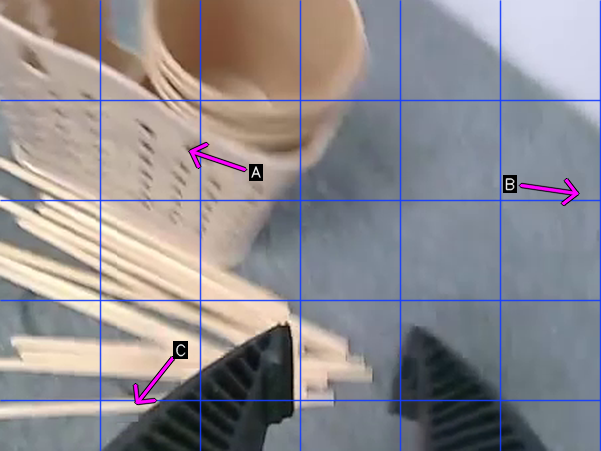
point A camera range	9.5 inches
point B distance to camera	17.8 inches
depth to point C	12.8 inches
